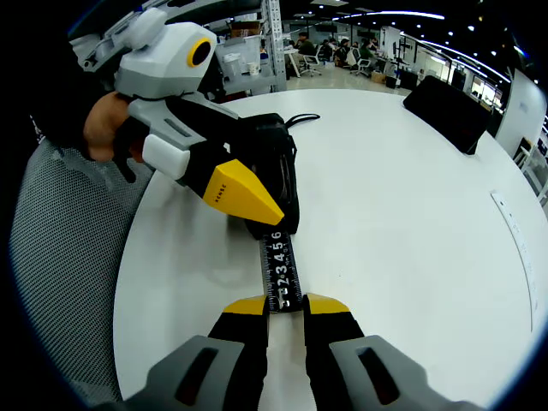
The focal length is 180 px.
From the lens, the surface at (x=342, y=84) is about 115 inches away.
The surface at (x=181, y=75) is at a depth of 4 inches.
The distance from the camera to the surface at (x=259, y=127) is 4 inches.
The camera's distance to the surface at (x=217, y=110) comes out to 6 inches.
The depth at the surface at (x=149, y=326) is 4 inches.
From the viewpoint of this photo, the surface at (x=332, y=71) is 150 inches away.
Seen from the camera, the surface at (x=280, y=110) lies at a depth of 13 inches.
Measured in 3D, the distance from the surface at (x=342, y=84) to the surface at (x=149, y=326) is 163 inches.
